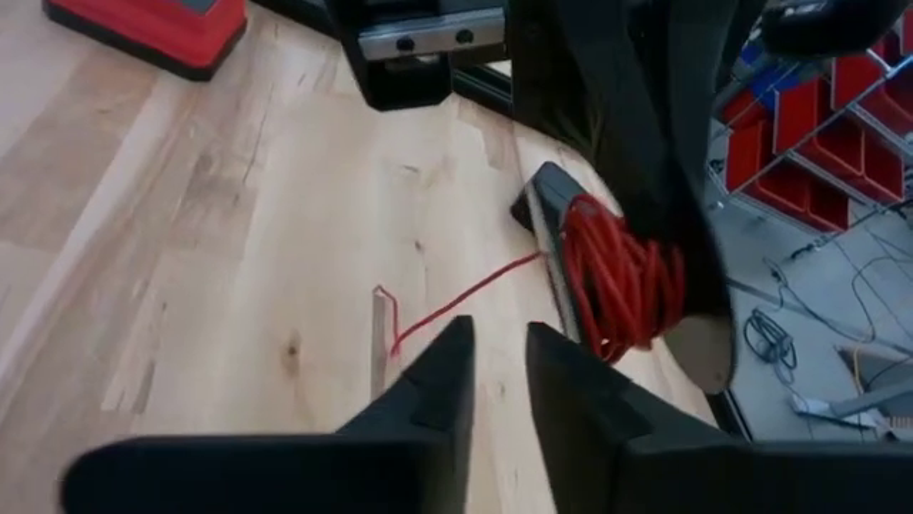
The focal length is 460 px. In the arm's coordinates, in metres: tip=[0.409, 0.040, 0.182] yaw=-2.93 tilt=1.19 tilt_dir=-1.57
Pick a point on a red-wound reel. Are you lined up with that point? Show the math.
Red-wound reel: at (619, 279)
Going straight down, the gripper lands: below the image
Offset right in the image ≈ 0.022 m
Offset up in the image ≈ 0.011 m
Image right, in the arm's axes = (cos(yaw), sin(yaw)) = (cos(-2.93), sin(-2.93)) = (-0.978, -0.210)
Image up, in the arm's axes = (-sin(yaw), cos(yaw)) = (0.210, -0.978)
Move = offset right · image right + offset up · image up = 0.022 · (-0.978, -0.210) + 0.011 · (0.210, -0.978) = (-0.019, -0.015) m
Goal = tip + move = (0.409, 0.040) + (-0.019, -0.015) = (0.390, 0.025) m
Distance to move = √((-0.019)² + (-0.015)²) = 0.024 m
Lined up (within 0.02 m)? 0.024 ≥ 0.02, so no
